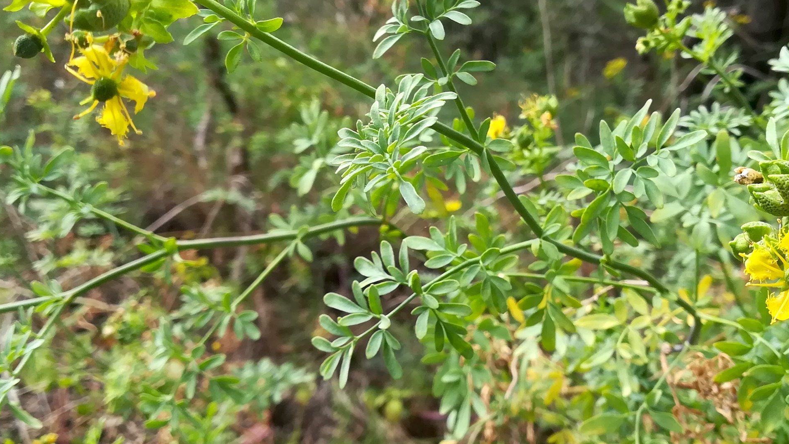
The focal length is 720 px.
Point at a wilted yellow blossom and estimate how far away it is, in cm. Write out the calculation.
Location: (109, 85)
Edge pixels: (88, 36), (139, 134)
Span in the image = √((139 − 88)² + (134 − 36)²) = 110 px
True span ≈ 1.8 cm
Depth = focal length × true span / span in the image = 720 × 1.8 / 110 = 11.8 cm
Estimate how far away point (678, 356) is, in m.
0.14
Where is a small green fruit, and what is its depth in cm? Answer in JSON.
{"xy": [96, 1], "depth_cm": 9.9}
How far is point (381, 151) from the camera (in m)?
0.10
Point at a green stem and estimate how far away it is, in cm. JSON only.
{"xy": [439, 128], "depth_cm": 10.5}
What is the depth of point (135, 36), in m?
0.11
